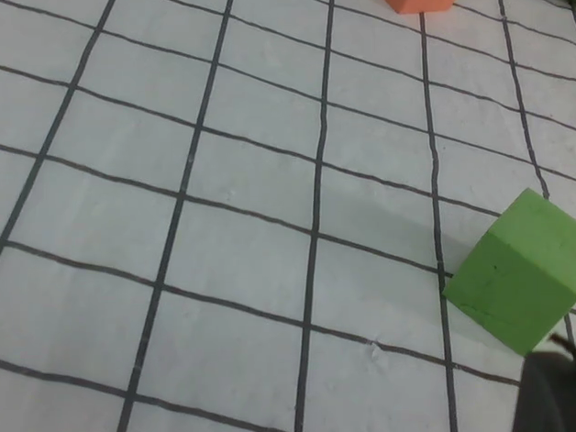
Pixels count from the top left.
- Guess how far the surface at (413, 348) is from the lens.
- 27.4 centimetres
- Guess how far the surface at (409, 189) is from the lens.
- 33.5 centimetres
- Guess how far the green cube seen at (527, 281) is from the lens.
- 27.2 centimetres
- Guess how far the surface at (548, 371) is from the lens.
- 10.7 centimetres
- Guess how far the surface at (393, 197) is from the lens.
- 32.7 centimetres
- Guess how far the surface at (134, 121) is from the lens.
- 30.5 centimetres
